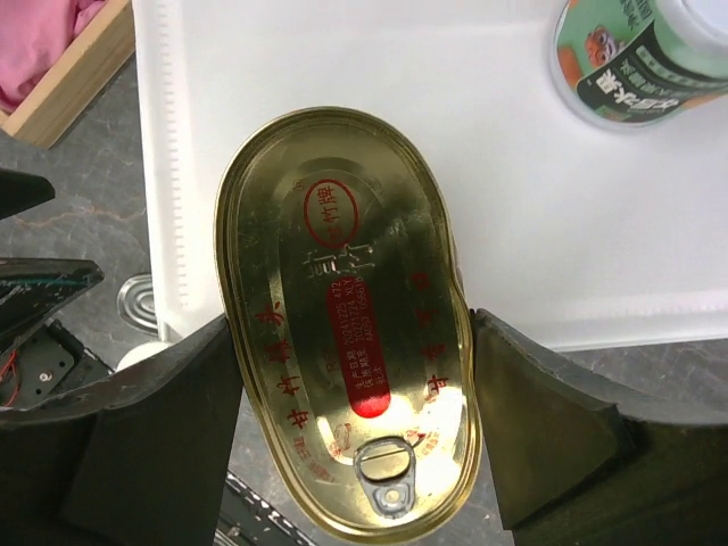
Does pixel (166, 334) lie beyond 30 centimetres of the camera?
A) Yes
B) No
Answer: B)
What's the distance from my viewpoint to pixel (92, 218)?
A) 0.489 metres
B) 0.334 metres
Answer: A)
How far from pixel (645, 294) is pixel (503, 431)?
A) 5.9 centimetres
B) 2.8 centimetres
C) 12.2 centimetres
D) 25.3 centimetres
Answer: C)
